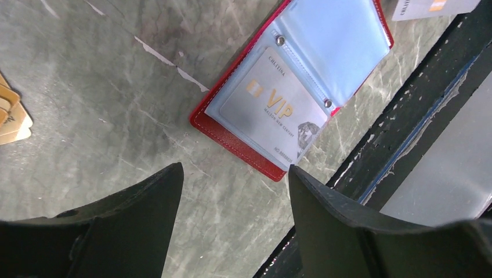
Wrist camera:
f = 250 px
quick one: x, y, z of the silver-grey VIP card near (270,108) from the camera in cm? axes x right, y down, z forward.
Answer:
(1.8, -2.3, 17.7)
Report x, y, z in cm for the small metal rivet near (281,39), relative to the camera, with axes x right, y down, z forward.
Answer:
(2.3, -6.6, 16.3)
